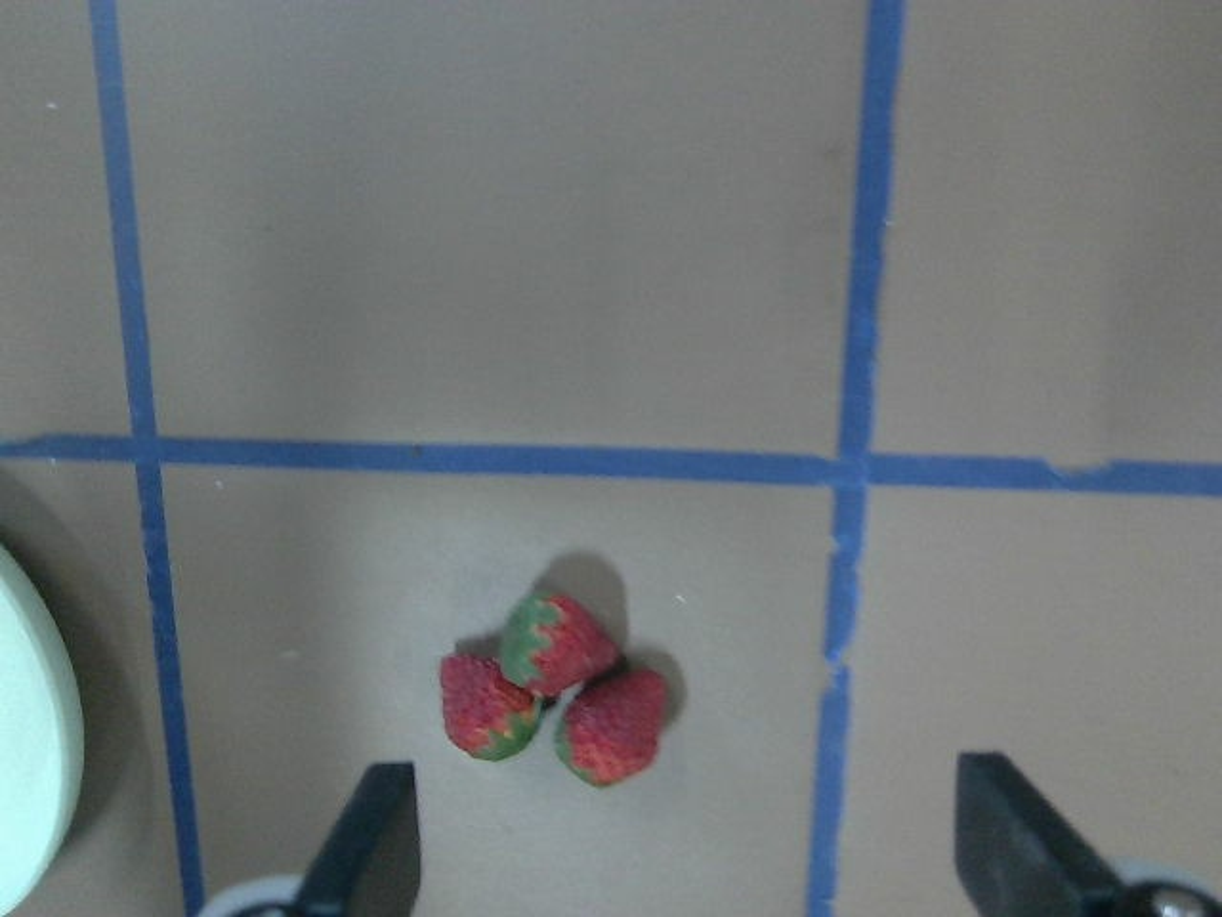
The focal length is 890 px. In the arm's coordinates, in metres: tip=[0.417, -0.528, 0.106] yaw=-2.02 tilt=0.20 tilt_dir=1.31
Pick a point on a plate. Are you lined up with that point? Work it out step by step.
Plate: pixel (41, 702)
Where the gripper would land: (730, 591)
Offset right in the picture ≈ -0.254 m
Offset up in the picture ≈ -0.049 m
Picture right, in the arm's axes = (cos(yaw), sin(yaw)) = (cos(-2.02), sin(-2.02)) = (-0.434, -0.901)
Picture up, in the arm's axes = (-sin(yaw), cos(yaw)) = (0.901, -0.434)
Move = offset right × picture right + offset up × picture up = -0.254 × (-0.434, -0.901) + (-0.049) × (0.901, -0.434) = (0.066, 0.250) m
New position = tip + move = (0.417, -0.528) + (0.066, 0.250) = (0.483, -0.278) m
Length of the move = √(0.066² + 0.250²) = 0.259 m
Lined up (within 0.02 m)? 0.259 ≥ 0.02, so no
